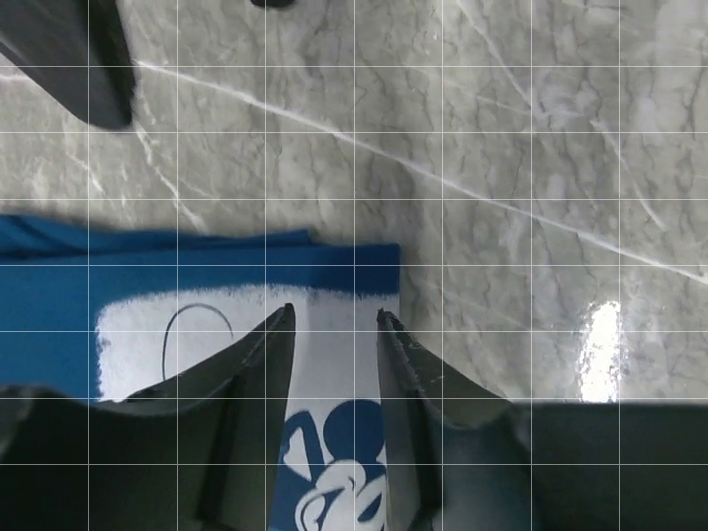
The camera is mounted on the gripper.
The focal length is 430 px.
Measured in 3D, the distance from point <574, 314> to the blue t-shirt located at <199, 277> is 14.7 cm.
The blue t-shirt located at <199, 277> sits 17.5 cm from the camera.
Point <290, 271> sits 17.0 cm from the camera.
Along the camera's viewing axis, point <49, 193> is 21.9 cm out.
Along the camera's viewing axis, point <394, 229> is 17.7 cm out.
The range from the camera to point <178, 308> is 17.8 cm.
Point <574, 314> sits 16.3 cm from the camera.
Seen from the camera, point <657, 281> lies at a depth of 15.5 cm.
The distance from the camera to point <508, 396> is 17.2 cm.
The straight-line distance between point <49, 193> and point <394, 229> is 17.9 cm.
